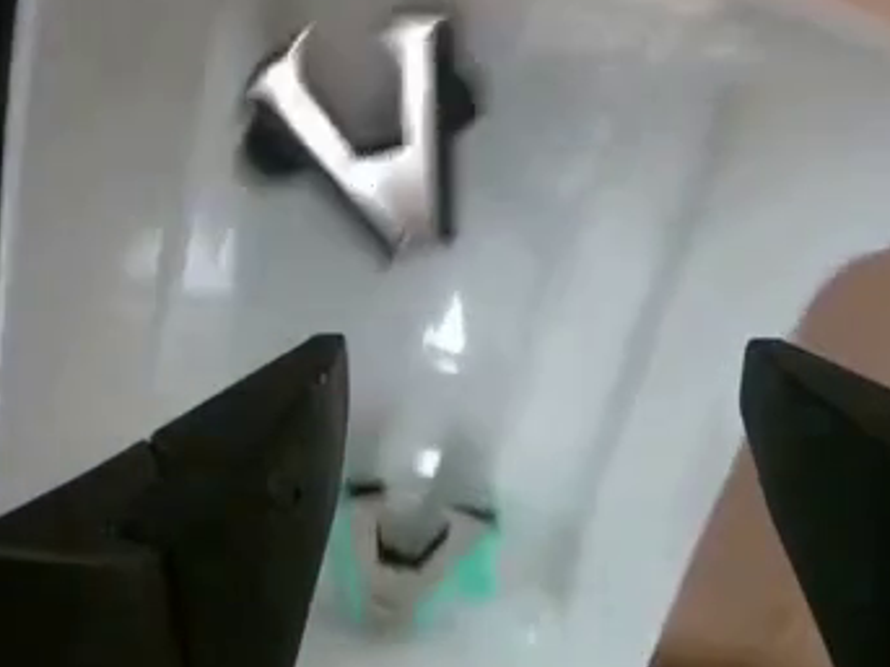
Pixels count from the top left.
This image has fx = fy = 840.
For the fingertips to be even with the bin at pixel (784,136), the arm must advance 10.5 cm.
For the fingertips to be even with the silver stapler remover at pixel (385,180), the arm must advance 9.1 cm.
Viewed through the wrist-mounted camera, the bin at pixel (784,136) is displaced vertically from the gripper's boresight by 1.1 cm up.
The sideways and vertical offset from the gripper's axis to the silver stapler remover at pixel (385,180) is 3.2 cm left and 0.3 cm up.
